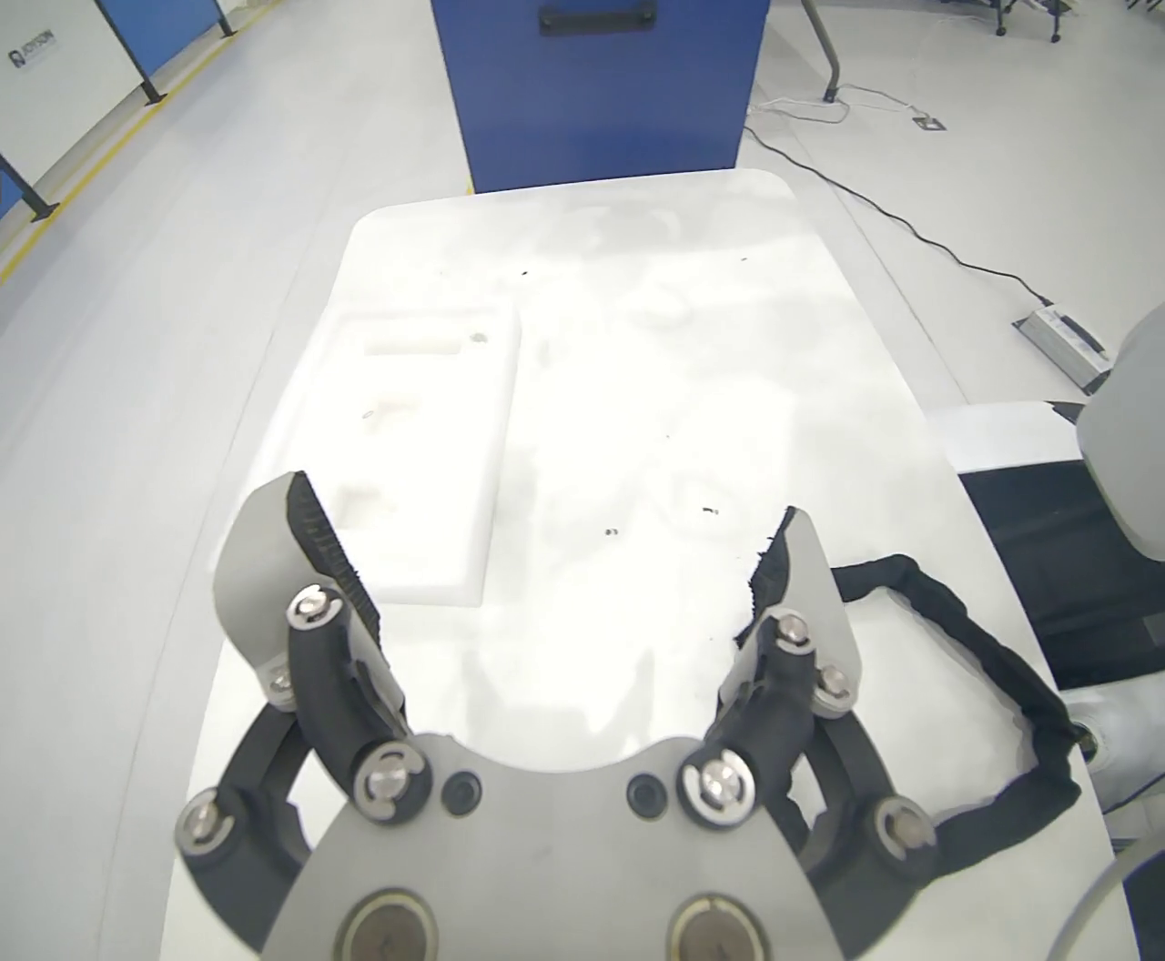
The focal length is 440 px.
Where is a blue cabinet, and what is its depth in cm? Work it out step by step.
Location: (596, 85)
Endpoints: (452, 96), (749, 96)
Apparent size = 749 - 452 = 297 px
Real size ~ 40.2 cm
Distance = focal length * real size / apparent size = 440 * 40.2 / 297 = 59.6 cm
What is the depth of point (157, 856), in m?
0.73
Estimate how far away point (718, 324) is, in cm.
44.9
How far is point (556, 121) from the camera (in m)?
0.59
